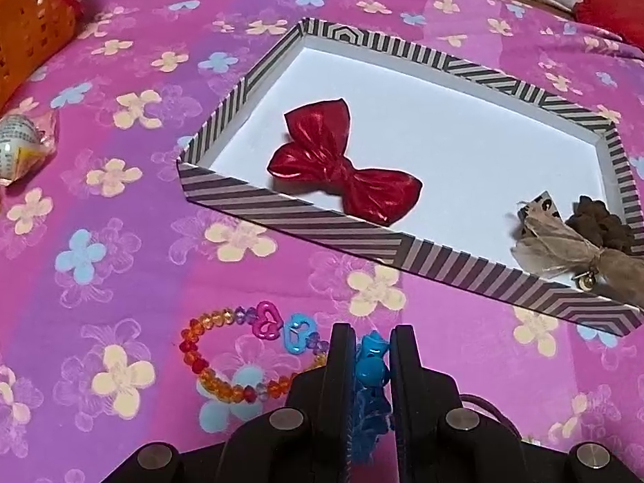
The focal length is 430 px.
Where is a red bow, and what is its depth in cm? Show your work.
Location: (376, 195)
Edges: (286, 127), (419, 195)
Span in the image = √((419 - 286)² + (195 - 127)²) = 149 px
Real span ≈ 10.4 cm
Depth = focal length · real span / span in the image = 430 · 10.4 / 149 = 30.0 cm
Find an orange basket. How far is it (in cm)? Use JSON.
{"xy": [27, 39], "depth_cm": 30.1}
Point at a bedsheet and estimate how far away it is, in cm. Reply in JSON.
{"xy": [42, 367], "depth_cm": 18.4}
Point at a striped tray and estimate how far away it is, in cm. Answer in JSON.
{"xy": [215, 189], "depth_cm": 24.9}
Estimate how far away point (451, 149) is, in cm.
34.3
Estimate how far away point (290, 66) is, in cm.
37.5
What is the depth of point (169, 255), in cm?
24.4
